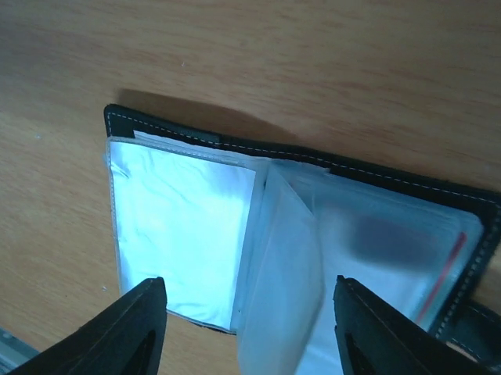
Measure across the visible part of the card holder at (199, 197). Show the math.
Physical size ≈ 14.3 cm
Opposite edges: (113, 224), (461, 303)
Size in pixels = sqrt((461 - 113)^2 + (303 - 224)^2) = 357 px
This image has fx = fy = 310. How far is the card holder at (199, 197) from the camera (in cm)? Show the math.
Distance = focal length * physical size / size in pixels = 310 * 14.3 / 357 = 12.4 cm
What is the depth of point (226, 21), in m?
0.108
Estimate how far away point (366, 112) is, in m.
0.102
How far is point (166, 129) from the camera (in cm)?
11.9
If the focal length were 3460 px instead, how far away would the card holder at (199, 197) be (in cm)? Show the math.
Distance = focal length * physical size / size in pixels = 3460 * 14.3 / 357 = 138.6 cm
